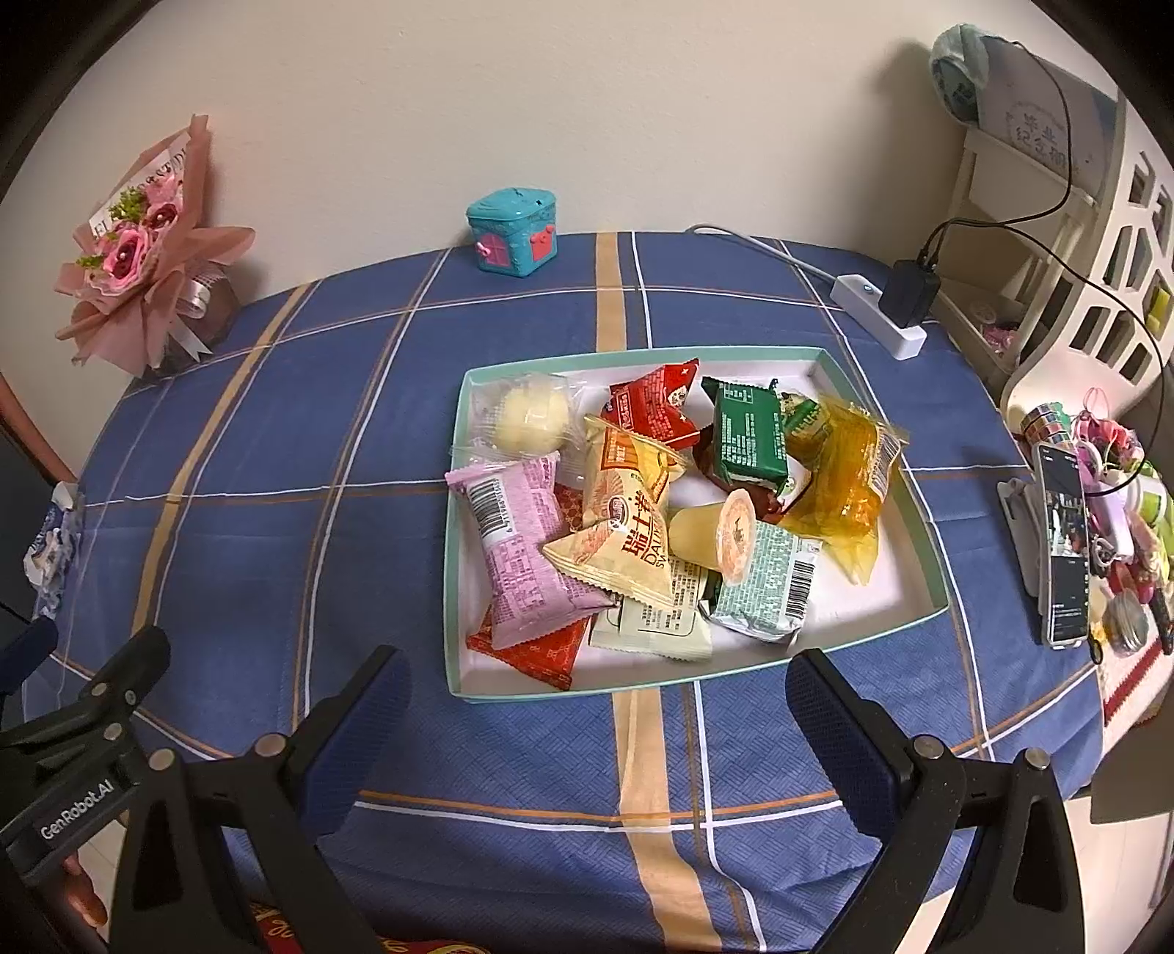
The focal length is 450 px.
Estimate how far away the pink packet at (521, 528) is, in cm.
23.8
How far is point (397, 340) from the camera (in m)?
0.389
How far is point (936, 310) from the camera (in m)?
0.460
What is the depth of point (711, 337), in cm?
37.3
